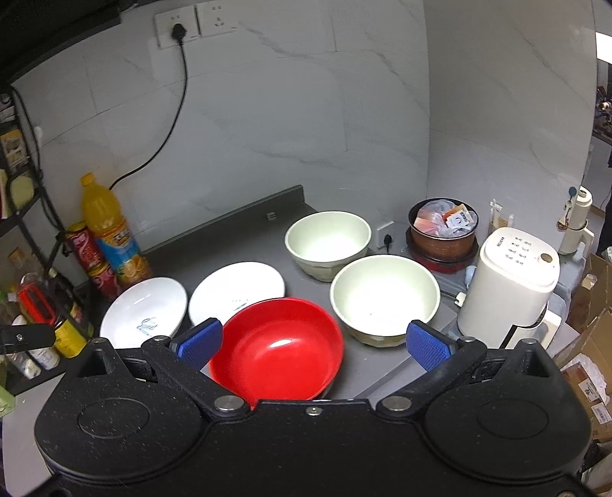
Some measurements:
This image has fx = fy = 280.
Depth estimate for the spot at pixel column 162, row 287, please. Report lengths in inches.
19.3 in
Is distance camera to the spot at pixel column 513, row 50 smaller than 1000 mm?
Yes
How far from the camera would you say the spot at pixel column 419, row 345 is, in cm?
11.2 cm
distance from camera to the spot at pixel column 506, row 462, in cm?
3.1 cm
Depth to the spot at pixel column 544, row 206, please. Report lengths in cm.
61.9 cm
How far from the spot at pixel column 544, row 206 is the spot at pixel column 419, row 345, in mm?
817 mm
